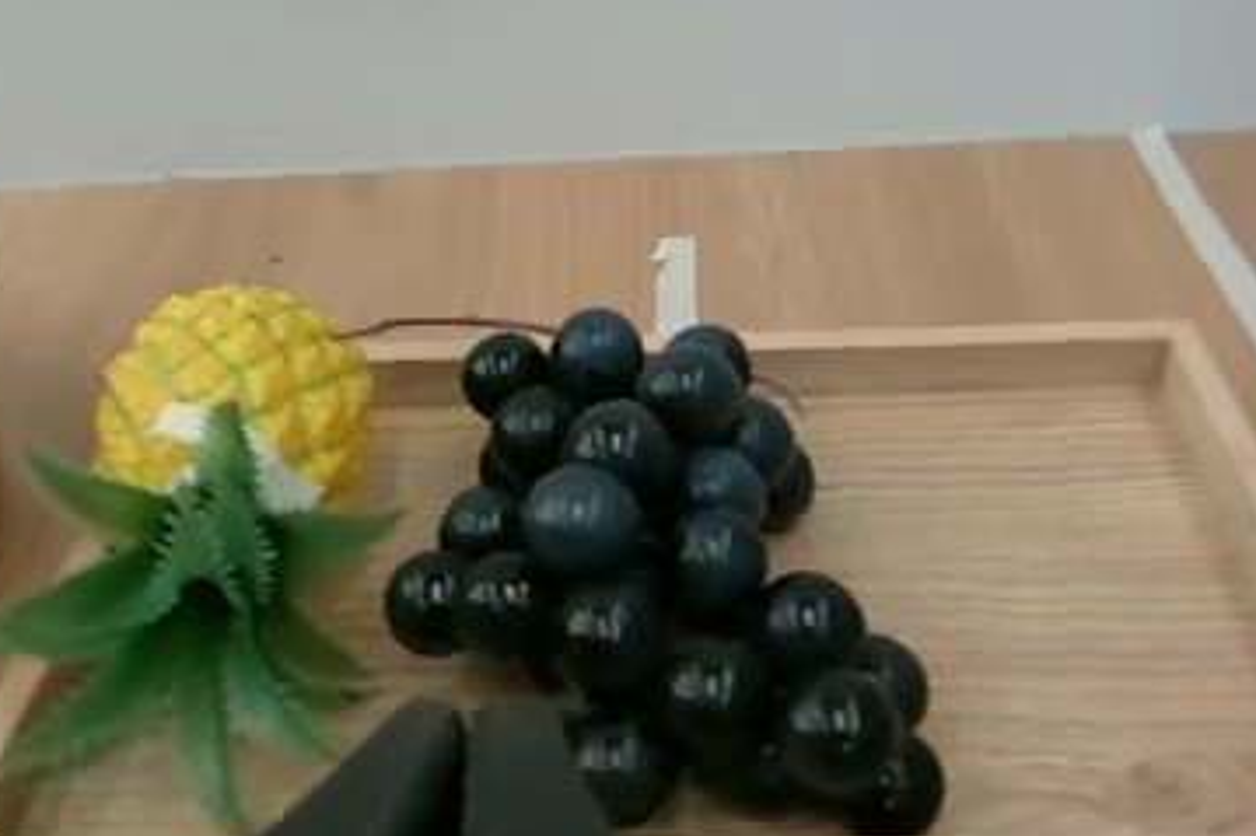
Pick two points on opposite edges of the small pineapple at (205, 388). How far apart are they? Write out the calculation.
Actual span ≈ 5.7 cm
Opposite edges: (101, 380), (373, 401)
Span in the image = √((373 − 101)² + (401 − 380)²) = 273 px
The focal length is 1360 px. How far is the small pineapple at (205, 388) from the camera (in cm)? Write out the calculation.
Depth = focal length × actual span ÷ span in the image = 1360 × 5.7 ÷ 273 = 28.4 cm
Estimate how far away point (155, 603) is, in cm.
23.5
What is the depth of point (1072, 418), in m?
0.33
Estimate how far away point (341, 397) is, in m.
0.29
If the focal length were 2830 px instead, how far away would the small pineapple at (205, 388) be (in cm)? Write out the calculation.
Depth = focal length × actual span ÷ span in the image = 2830 × 5.7 ÷ 273 = 59.1 cm
